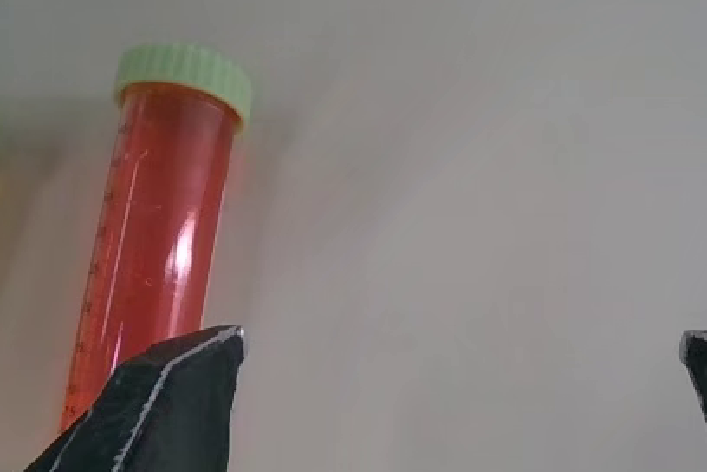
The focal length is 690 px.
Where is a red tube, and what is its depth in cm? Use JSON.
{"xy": [163, 200], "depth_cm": 16.6}
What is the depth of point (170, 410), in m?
0.072
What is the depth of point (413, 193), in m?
0.210
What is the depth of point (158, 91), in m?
0.169
